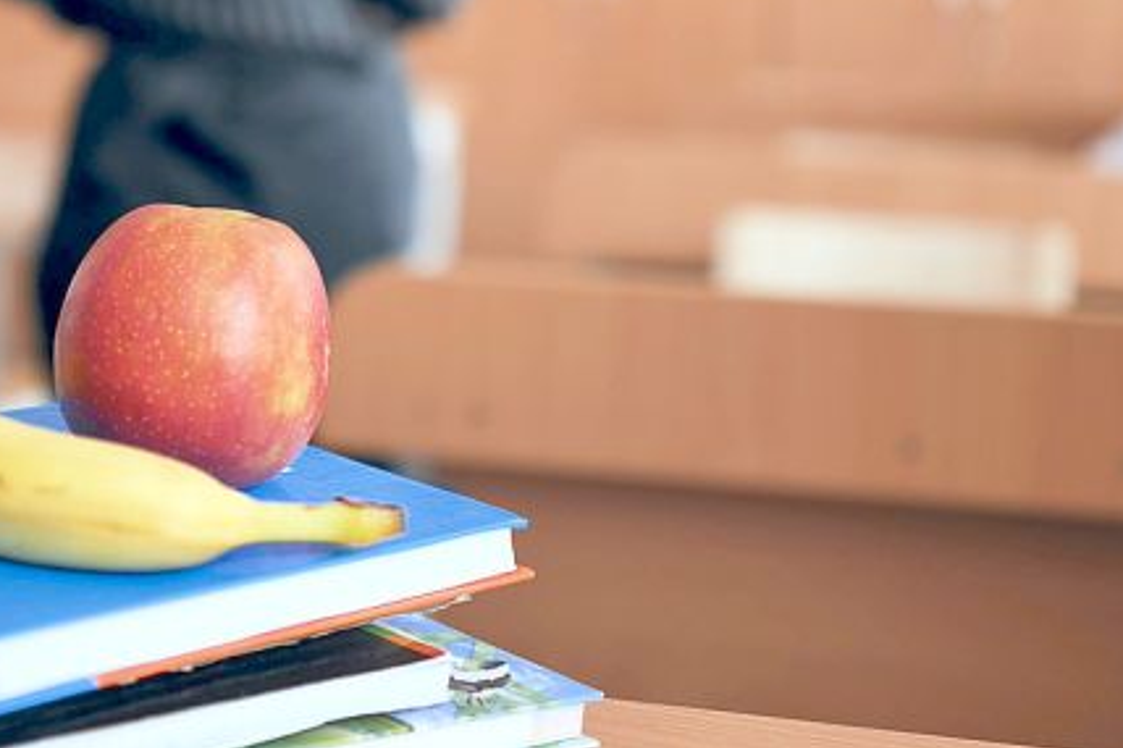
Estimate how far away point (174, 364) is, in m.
0.825
